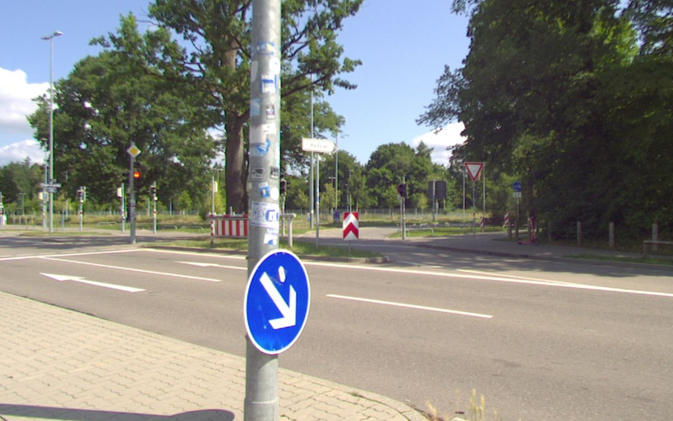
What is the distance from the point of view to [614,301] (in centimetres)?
877

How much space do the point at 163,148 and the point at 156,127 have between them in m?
2.40

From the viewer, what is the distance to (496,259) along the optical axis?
19.3m

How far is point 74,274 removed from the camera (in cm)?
1493

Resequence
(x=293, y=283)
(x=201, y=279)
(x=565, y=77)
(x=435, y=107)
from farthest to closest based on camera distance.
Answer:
(x=435, y=107) > (x=565, y=77) > (x=201, y=279) > (x=293, y=283)

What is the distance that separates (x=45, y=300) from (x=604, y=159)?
19574mm

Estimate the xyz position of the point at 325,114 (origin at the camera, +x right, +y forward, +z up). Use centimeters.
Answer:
(-84, 4964, 787)

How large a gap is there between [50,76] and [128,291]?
3174cm

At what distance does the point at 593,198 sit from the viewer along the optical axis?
22.7 meters

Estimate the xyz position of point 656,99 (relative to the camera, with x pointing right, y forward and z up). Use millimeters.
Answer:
(10913, 19505, 3677)

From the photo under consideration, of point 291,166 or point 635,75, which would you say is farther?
point 291,166

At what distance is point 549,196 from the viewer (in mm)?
57342

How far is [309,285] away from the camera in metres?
11.3

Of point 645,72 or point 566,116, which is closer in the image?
point 645,72

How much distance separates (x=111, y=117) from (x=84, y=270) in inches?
2455

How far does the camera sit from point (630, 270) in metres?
14.6

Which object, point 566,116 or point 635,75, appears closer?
point 635,75

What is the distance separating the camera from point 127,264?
1725 cm

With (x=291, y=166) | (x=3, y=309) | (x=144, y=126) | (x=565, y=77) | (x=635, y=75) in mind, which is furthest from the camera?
(x=144, y=126)

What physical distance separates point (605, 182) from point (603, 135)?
7.32ft

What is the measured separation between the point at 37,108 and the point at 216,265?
61.8 m

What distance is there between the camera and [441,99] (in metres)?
24.7

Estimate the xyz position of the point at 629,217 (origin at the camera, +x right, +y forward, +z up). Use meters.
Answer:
(10.92, 21.40, -0.27)
